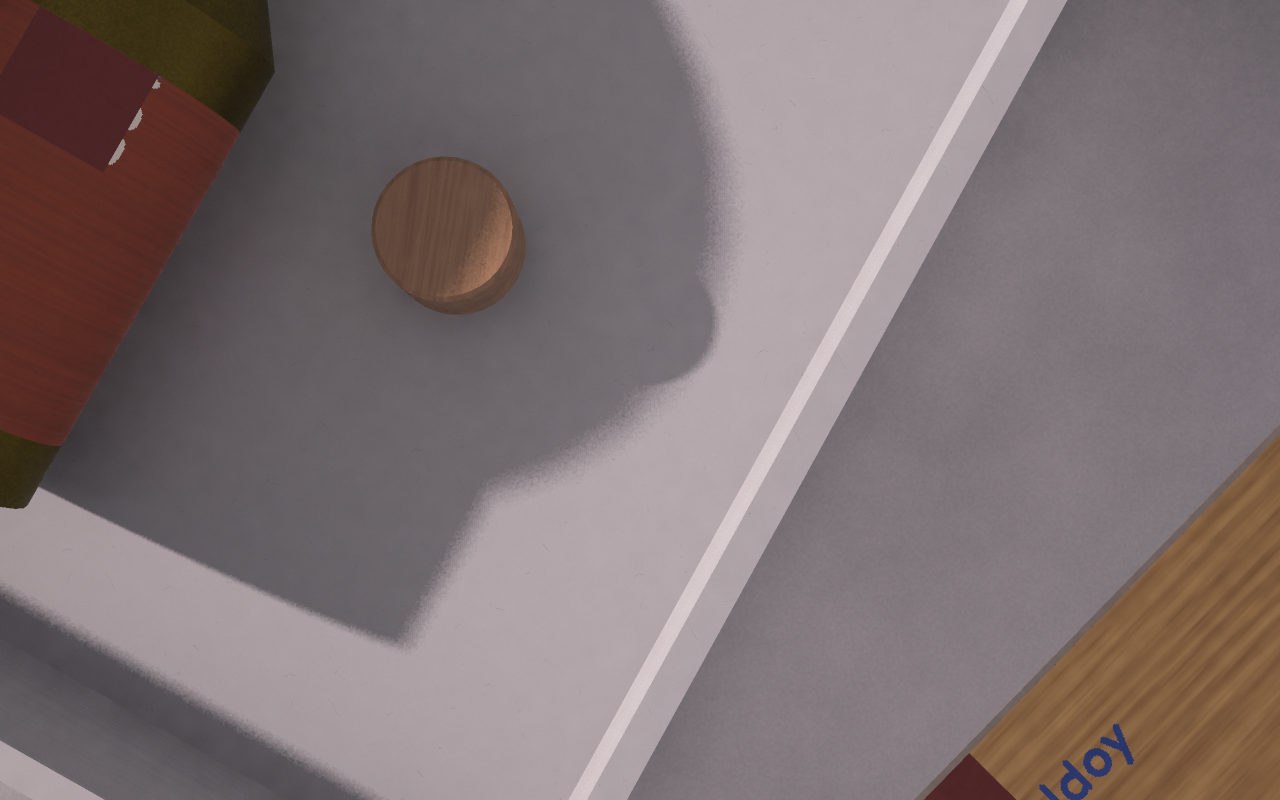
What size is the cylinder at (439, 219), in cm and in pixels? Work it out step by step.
True size ≈ 3.6 cm
Edges: (412, 164), (484, 308)
Size in pixels = √((484 − 412)² + (308 − 164)²) = 161 px
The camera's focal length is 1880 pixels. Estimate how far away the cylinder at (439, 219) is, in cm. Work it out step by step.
Depth = focal length × true size / size in pixels = 1880 × 3.6 / 161 = 42.0 cm
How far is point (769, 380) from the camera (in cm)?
42.6
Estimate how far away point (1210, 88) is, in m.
0.432
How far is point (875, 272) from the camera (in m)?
0.363
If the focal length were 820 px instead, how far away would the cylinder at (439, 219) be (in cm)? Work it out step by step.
Depth = focal length × true size / size in pixels = 820 × 3.6 / 161 = 18.3 cm
